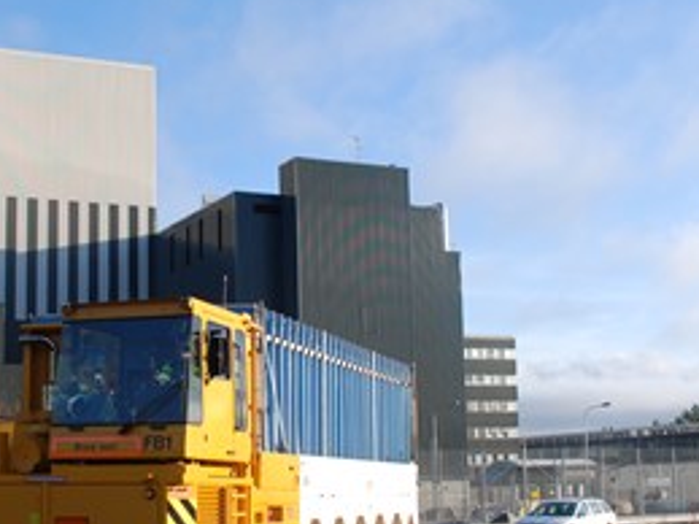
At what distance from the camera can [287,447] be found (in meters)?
18.3

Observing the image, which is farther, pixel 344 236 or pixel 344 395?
pixel 344 236

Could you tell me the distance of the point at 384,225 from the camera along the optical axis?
78752mm

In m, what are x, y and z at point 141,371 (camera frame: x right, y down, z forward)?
(-2.37, 1.25, 15.40)

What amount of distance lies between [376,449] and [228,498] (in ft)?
27.2

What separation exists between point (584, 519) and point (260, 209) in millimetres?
37716

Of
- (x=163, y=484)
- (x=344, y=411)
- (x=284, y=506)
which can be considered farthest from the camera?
(x=344, y=411)

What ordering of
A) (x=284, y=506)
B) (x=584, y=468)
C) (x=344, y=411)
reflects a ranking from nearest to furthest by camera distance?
(x=284, y=506) → (x=344, y=411) → (x=584, y=468)

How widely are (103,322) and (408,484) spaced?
11240mm

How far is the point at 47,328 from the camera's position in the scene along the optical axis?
16.4 metres

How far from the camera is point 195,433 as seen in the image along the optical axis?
15.0 metres

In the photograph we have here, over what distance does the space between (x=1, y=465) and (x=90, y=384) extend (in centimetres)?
139

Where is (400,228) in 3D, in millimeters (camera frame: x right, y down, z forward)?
(2943, -1942, 79690)

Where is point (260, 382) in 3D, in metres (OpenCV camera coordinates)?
(-1.14, 1.53, 17.31)

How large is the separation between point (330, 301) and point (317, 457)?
186ft

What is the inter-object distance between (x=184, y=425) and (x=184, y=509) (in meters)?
0.92

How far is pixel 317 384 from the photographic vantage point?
789 inches

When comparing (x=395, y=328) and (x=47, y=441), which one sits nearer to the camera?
(x=47, y=441)

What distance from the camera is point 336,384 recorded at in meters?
21.1

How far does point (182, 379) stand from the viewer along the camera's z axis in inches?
599

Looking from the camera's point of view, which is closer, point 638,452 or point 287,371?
point 287,371

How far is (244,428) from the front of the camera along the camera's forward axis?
1655cm

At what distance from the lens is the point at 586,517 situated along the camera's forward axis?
4262cm
